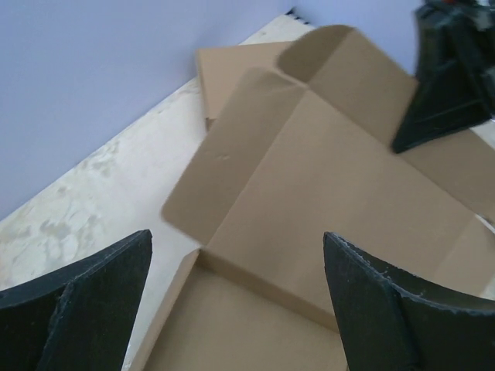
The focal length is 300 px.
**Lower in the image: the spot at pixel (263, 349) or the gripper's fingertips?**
the spot at pixel (263, 349)

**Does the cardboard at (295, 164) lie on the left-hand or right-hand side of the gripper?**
right

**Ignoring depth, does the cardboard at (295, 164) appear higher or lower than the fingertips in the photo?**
higher

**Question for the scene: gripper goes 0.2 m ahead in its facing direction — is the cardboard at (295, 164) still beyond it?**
no

